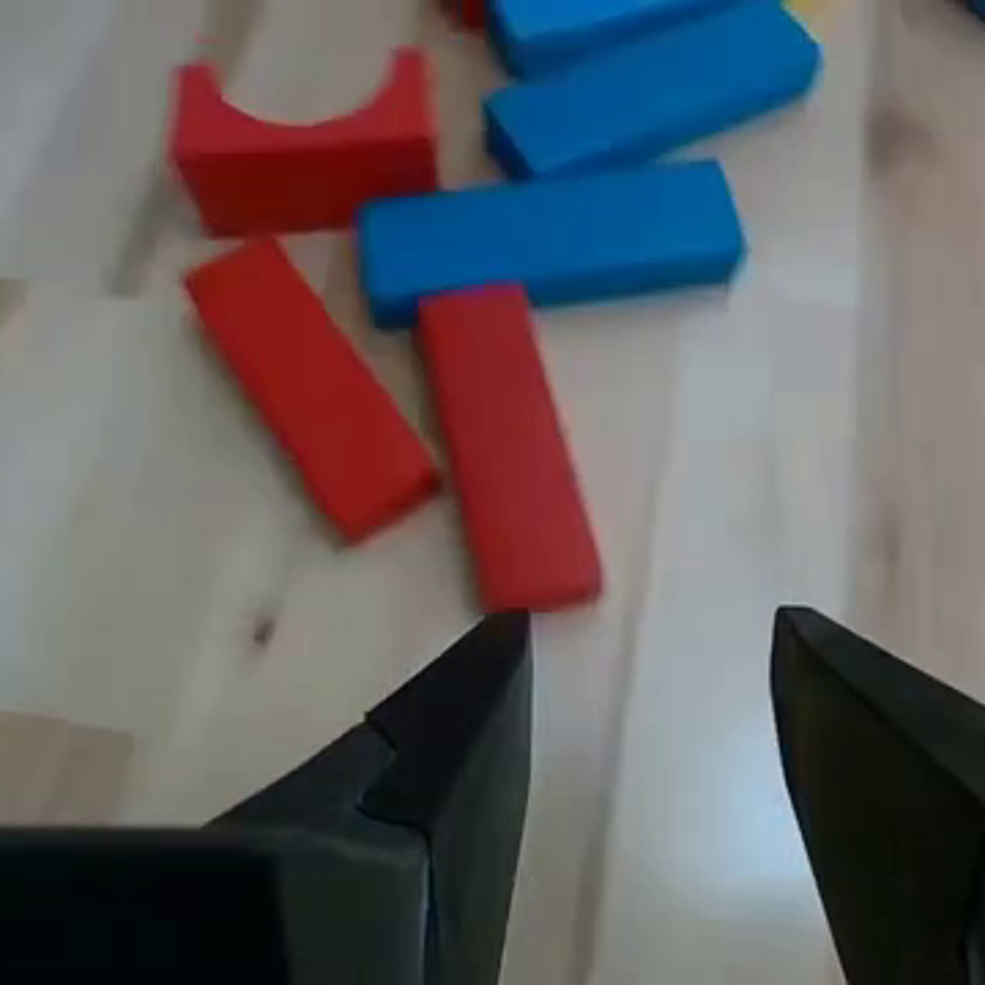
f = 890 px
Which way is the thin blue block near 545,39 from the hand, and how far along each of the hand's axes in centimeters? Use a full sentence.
The fingertips will meet the thin blue block near 545,39 after a gripper-frame move of 1.7 cm to the left, 8.8 cm up and 16.7 cm forward.

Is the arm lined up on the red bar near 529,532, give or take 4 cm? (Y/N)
Y

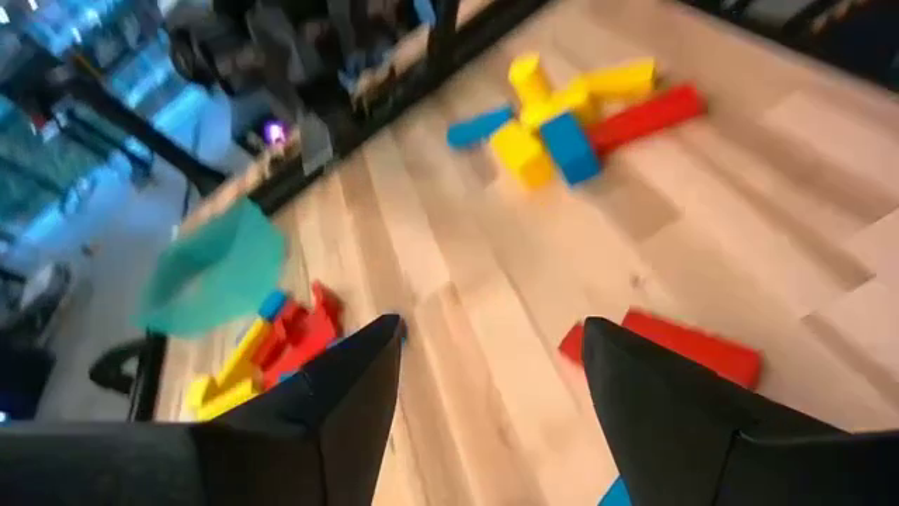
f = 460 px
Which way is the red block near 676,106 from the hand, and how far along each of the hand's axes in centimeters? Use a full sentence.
The fingertips will meet the red block near 676,106 after a gripper-frame move of 16.5 cm to the right, 4.6 cm up and 28.1 cm forward.

